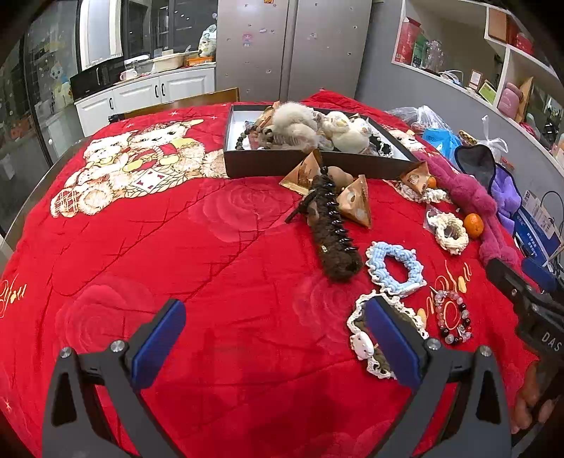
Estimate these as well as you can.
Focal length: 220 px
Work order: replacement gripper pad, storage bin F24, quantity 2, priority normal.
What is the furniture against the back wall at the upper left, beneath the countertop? It is a set of white cabinets.
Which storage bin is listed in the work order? The storage bin listed is F24.
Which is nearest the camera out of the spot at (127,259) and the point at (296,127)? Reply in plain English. The spot at (127,259) is closer.
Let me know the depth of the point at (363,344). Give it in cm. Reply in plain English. Maybe 13.4 cm.
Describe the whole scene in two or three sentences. A table covered with a red cloth holds a shallow dark box of plush toys, several bracelet-like rings and other small items. Dark robotic grippers with blue pads reach in from the bottom and right edges. Behind the table are white cabinets, a large grey metallic surface and cluttered shelves.
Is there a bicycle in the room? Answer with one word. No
